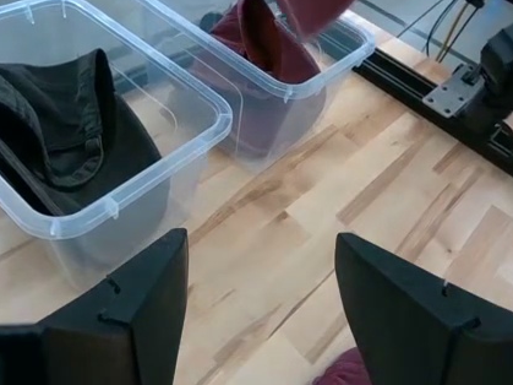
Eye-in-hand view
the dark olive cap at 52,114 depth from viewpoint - 40.9 cm
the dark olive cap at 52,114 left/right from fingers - 19.7 cm left
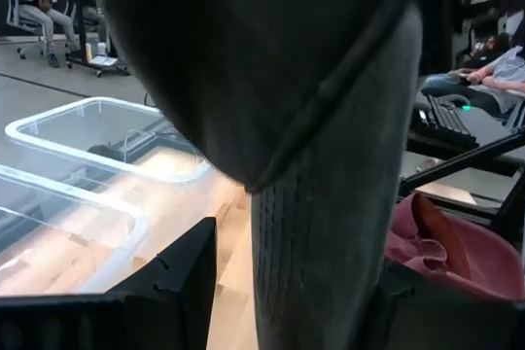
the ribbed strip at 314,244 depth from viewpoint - 6.7 cm
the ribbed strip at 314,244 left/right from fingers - 0.6 cm right
